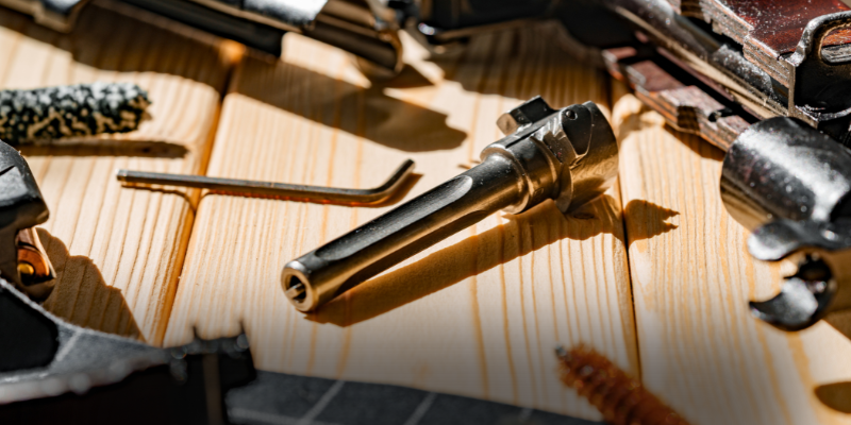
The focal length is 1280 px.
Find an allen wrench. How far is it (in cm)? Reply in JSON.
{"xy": [276, 187], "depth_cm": 29.5}
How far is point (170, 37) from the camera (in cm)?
37.0
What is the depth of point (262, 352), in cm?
25.8
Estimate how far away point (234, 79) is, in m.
0.351
